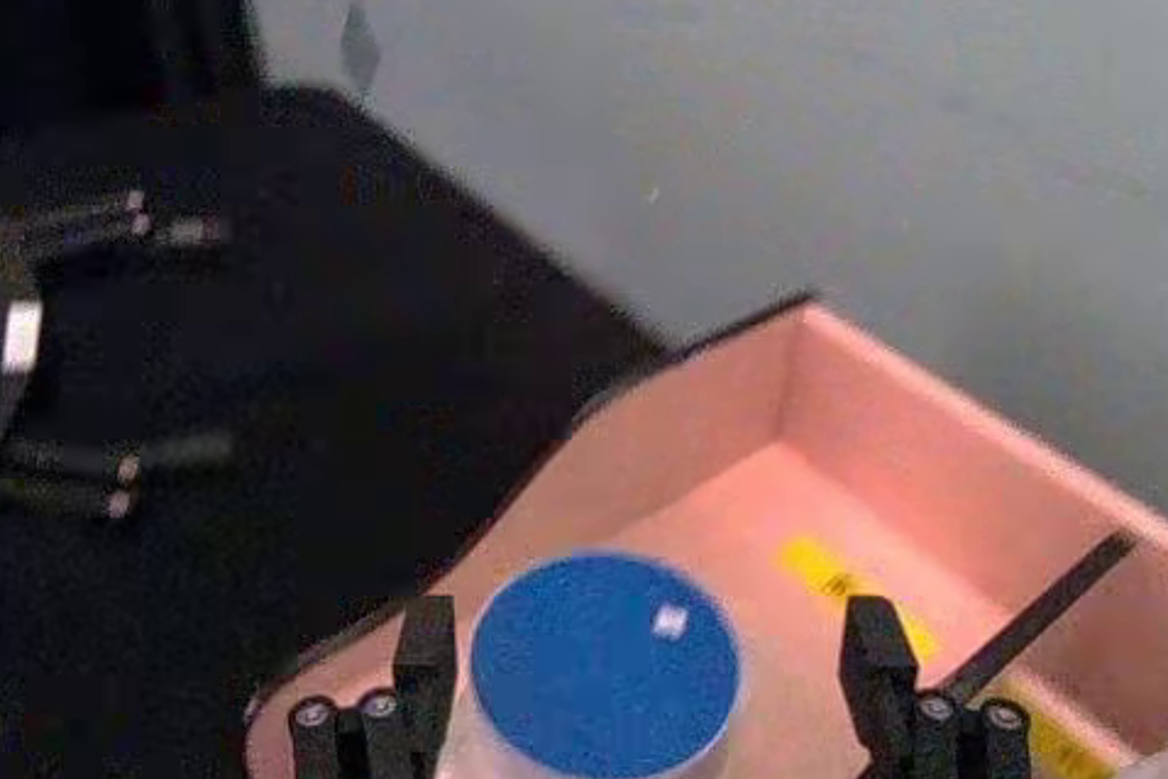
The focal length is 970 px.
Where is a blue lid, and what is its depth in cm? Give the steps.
Pixel: (602, 658)
Edge pixels: (472, 666), (739, 666)
Size in pixels = 739 - 472 = 267 px
True size: about 5.1 cm
Depth = focal length * true size / size in pixels = 970 * 5.1 / 267 = 18.5 cm
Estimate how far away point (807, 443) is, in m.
0.310
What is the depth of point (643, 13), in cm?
43.8
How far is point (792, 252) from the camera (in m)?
0.413
